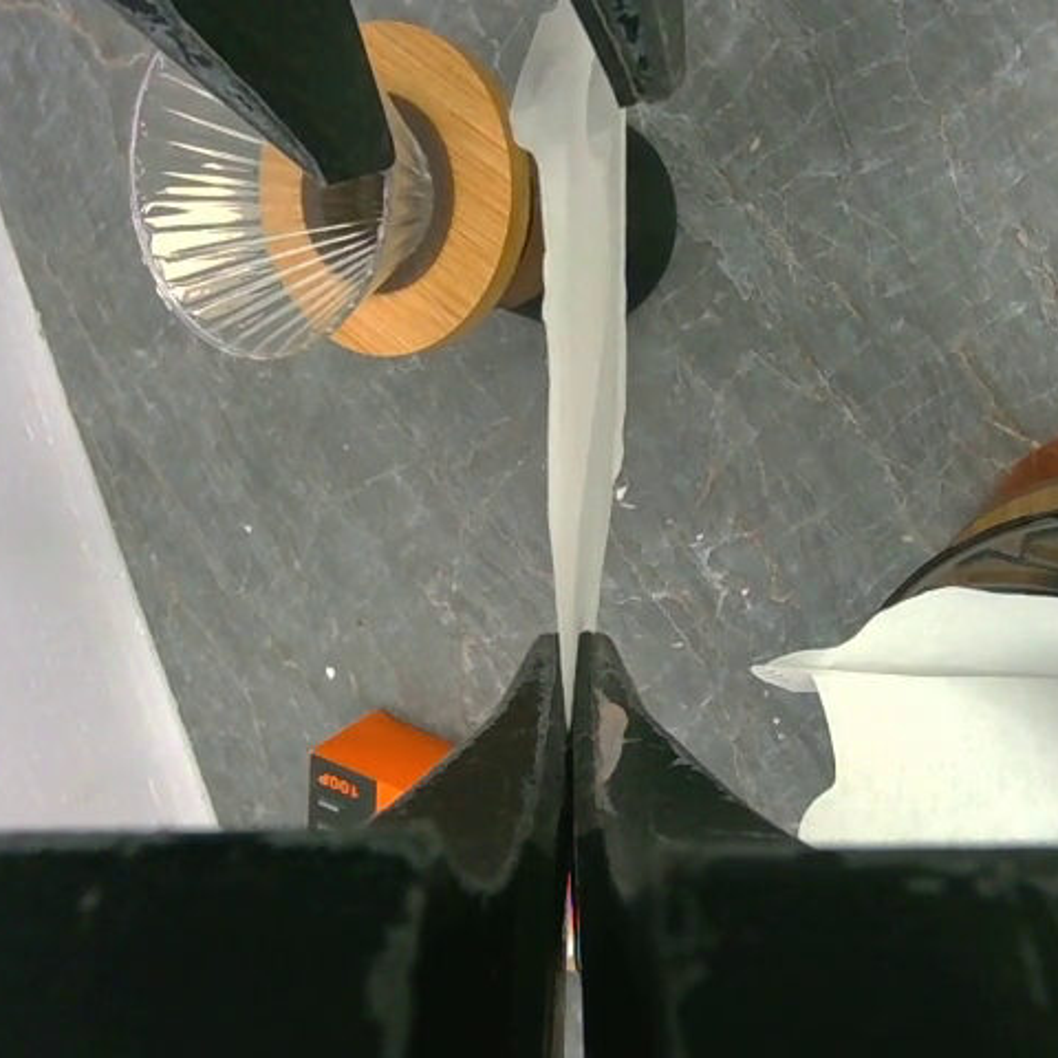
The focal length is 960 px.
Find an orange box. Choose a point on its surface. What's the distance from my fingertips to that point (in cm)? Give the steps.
Where the fingertips would meet: at (573, 651), depth ≈ 14.9 cm
Orange box: at (380, 754), depth ≈ 50.1 cm
Forward = object depth − fingertip depth = 50.1 − 14.9 = 35.2 cm
Right of the fingertips ≈ -10.6 cm
Down from the fingertips ≈ 9.9 cm
Distance = √(forward² + right² + down²) = √(35.2² + (-10.6)² + 9.9²) = 38.1 cm
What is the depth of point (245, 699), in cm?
59.9
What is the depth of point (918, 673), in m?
0.18
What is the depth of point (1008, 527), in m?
0.18
